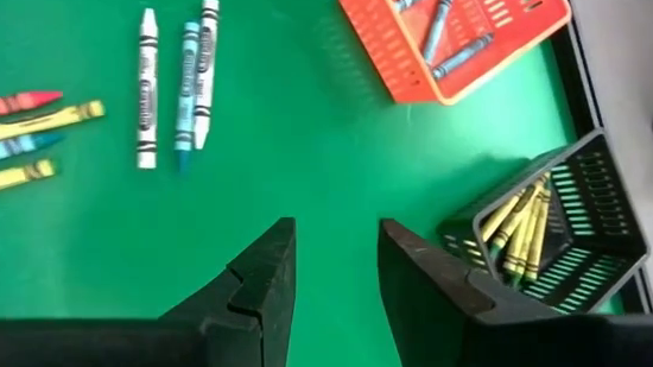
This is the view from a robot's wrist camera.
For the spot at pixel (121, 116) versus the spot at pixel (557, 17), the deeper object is the spot at pixel (557, 17).
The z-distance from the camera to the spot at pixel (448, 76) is 12 inches.
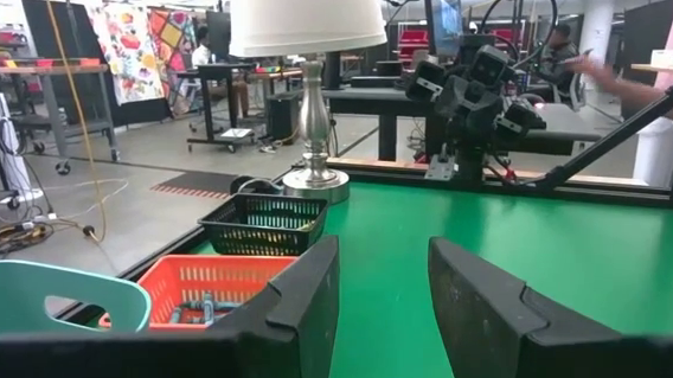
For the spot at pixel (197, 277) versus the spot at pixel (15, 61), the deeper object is the spot at pixel (15, 61).
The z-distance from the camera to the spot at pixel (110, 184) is 136 inches.
